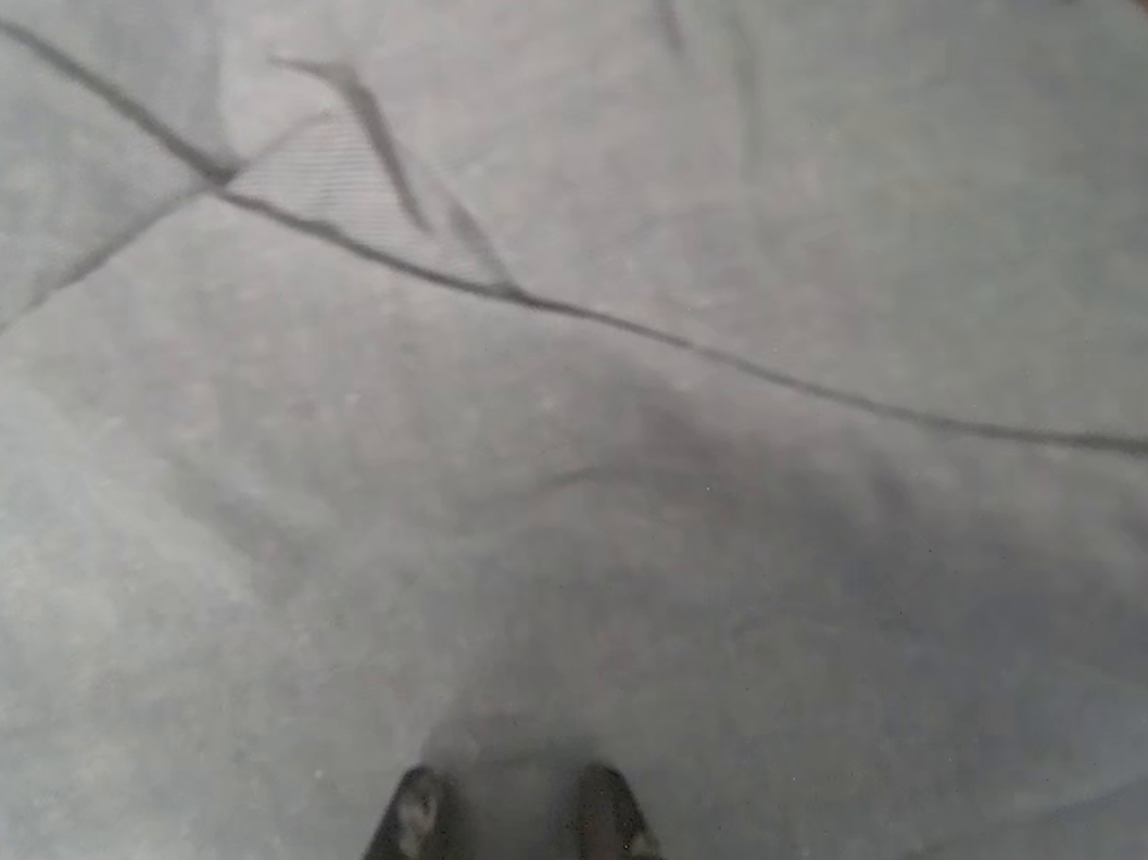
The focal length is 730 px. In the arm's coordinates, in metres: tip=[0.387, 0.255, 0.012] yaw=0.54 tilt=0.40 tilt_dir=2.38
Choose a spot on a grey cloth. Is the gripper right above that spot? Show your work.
Grey cloth: pixel (762, 381)
Going straight down, the gripper lands at: (492, 802)
Offset right in the picture ≈ 0.032 m
Offset up in the picture ≈ 0.051 m
Picture right, in the arm's axes = (cos(yaw), sin(yaw)) = (cos(0.54), sin(0.54)) = (0.858, 0.514)
Picture up, in the arm's axes = (-sin(yaw), cos(yaw)) = (-0.514, 0.858)
Move = offset right × picture right + offset up × picture up = 0.032 × (0.858, 0.514) + 0.051 × (-0.514, 0.858) = (0.001, 0.060) m
Goal = tip + move = (0.387, 0.255) + (0.001, 0.060) = (0.388, 0.315) m
Distance to move = √(0.001² + 0.060²) = 0.060 m
Lined up (within 0.02 m)? 0.060 ≥ 0.02, so no
